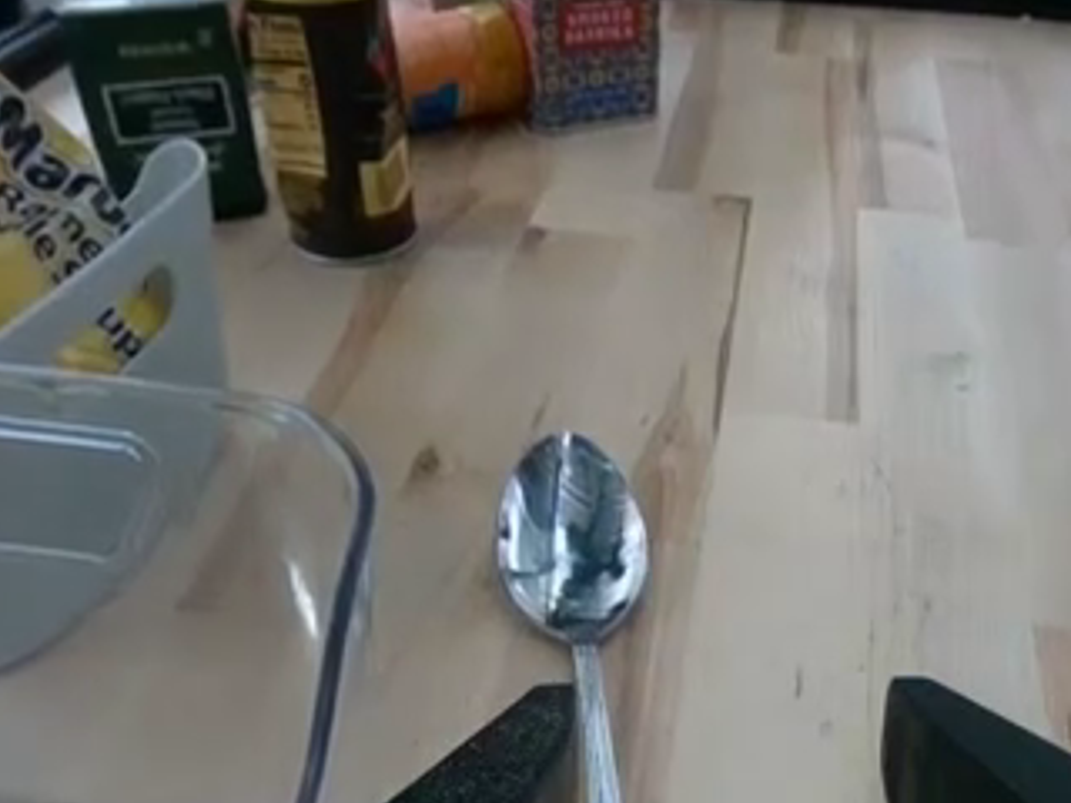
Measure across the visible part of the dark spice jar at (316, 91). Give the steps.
Physical span ≈ 4.7 cm
Edge pixels: (261, 99), (397, 80)
Span in the image = √((397 − 261)² + (99 − 80)²) = 137 px
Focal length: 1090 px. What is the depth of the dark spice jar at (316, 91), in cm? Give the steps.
Distance from the camera = focal length × physical span / span in the image = 1090 × 4.7 / 137 = 37.4 cm
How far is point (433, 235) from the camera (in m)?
0.425
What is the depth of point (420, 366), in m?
0.357
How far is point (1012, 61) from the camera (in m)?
0.585
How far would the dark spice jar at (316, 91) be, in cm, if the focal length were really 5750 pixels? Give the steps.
Distance from the camera = focal length × physical span / span in the image = 5750 × 4.7 / 137 = 197.3 cm
